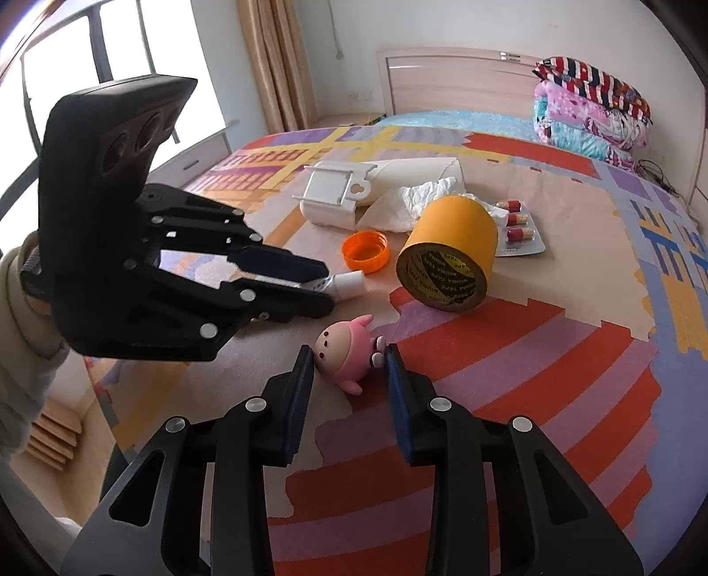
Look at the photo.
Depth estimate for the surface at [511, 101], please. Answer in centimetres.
around 118.3 centimetres
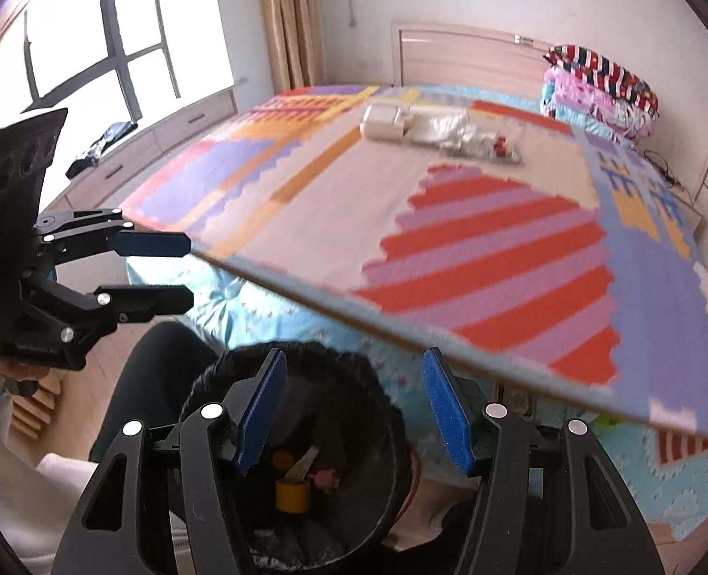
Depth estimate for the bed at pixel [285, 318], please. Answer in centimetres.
around 49.0 centimetres
